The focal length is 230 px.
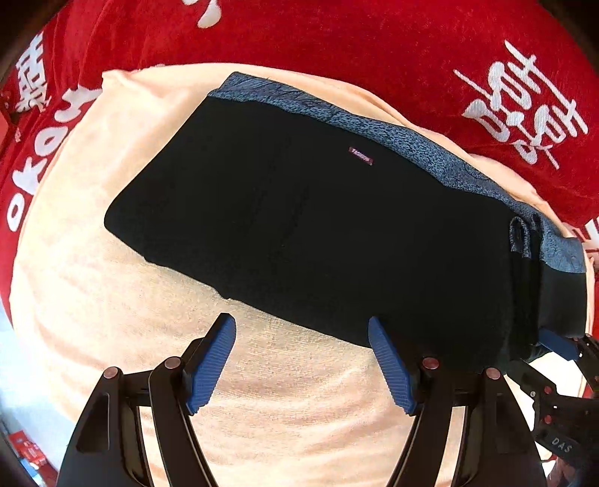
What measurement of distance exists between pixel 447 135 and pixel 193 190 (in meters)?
0.35

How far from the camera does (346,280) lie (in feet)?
0.61

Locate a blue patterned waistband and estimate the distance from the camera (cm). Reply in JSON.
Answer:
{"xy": [431, 150], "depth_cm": 22.5}

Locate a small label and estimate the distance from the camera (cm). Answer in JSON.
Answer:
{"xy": [360, 156], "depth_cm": 21.8}

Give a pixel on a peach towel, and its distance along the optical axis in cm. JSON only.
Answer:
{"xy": [112, 300], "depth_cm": 17.7}

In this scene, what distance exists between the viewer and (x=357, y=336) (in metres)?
0.18

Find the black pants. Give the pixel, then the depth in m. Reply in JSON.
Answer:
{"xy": [318, 225], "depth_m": 0.194}

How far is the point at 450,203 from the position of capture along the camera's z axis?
8.76 inches

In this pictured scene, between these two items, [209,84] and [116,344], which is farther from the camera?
[209,84]

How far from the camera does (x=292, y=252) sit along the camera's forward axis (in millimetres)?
185

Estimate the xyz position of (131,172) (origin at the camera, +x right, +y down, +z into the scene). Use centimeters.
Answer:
(-19.7, -9.6, 20.3)

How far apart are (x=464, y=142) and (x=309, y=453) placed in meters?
0.45

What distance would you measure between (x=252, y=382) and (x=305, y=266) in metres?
0.11

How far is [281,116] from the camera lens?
219 millimetres

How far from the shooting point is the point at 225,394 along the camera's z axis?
172 millimetres

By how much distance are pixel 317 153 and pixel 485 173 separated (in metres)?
0.27

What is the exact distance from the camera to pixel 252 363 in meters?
0.18

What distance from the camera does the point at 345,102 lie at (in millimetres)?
256

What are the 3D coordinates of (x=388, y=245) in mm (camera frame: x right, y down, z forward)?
(80, -9, 199)
